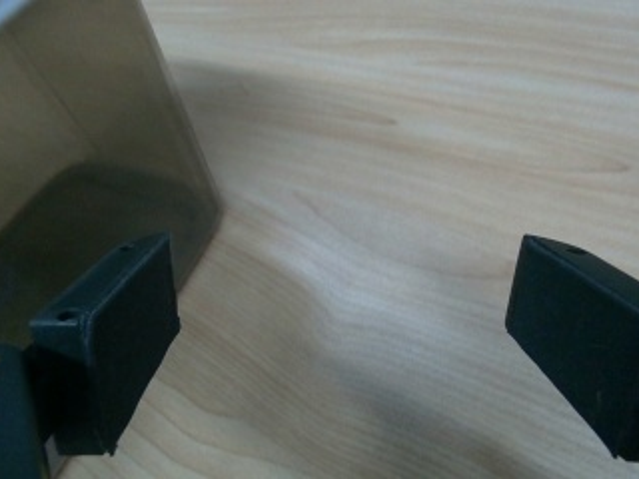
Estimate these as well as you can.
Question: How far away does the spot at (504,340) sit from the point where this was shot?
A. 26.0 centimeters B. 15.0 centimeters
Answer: B

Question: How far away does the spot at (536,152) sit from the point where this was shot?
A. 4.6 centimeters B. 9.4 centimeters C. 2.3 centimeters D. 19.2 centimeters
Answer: D

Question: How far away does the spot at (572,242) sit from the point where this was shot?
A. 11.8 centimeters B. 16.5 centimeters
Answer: B

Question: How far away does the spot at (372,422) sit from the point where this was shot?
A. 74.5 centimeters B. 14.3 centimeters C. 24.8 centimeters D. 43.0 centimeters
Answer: B

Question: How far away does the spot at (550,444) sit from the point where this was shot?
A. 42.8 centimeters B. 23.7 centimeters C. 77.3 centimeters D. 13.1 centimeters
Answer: D

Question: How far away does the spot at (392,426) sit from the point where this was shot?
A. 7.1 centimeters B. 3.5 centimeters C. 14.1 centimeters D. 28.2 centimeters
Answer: C

